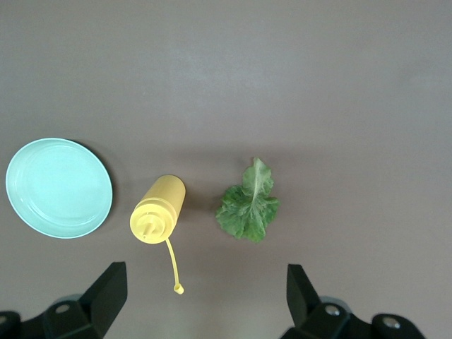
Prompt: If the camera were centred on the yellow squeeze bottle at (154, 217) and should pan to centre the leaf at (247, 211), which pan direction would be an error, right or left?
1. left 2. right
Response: 1

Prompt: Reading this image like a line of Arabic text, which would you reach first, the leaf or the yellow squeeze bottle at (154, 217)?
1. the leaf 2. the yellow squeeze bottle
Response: 1

